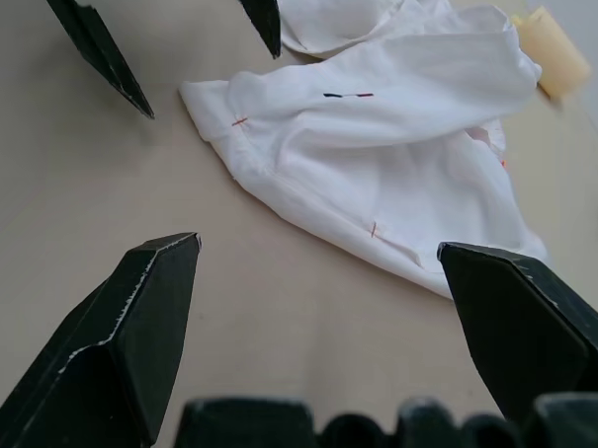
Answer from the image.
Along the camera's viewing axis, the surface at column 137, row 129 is 18.6 cm out.
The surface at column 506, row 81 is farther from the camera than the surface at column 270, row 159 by 6.5 cm.
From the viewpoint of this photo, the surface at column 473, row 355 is 8.5 cm away.
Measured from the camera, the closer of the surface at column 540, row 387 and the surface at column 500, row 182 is the surface at column 540, row 387.
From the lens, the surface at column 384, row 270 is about 23.5 cm away.
